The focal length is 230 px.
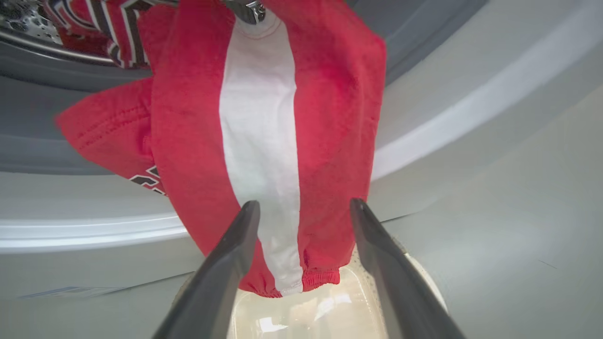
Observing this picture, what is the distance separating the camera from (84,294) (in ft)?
0.872

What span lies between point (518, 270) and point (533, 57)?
424 millimetres

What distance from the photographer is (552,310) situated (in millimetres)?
347

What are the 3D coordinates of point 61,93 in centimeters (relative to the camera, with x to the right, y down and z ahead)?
(-13.4, -3.8, 12.2)

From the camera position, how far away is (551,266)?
0.379 m

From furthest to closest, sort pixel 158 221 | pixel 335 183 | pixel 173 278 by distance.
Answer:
1. pixel 173 278
2. pixel 158 221
3. pixel 335 183

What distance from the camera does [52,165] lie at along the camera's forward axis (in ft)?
0.362

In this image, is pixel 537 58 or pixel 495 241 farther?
pixel 495 241

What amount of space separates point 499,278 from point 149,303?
0.532m

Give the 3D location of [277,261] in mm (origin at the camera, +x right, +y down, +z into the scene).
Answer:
(-14, 61, 142)

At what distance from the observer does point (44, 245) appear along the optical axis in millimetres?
141

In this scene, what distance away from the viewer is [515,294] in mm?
359

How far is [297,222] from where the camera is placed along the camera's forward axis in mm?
127

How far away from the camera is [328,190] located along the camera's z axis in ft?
0.391

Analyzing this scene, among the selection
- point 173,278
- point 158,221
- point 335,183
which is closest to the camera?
point 335,183

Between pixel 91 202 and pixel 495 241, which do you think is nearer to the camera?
pixel 91 202

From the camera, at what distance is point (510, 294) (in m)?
0.360

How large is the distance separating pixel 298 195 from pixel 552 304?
0.528 m

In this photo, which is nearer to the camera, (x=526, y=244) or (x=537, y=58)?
(x=537, y=58)

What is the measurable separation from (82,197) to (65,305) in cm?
23.4

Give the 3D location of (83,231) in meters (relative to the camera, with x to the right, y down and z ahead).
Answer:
(-0.151, 0.049, 0.154)

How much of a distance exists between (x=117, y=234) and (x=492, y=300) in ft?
1.684

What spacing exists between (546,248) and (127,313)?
0.670 meters
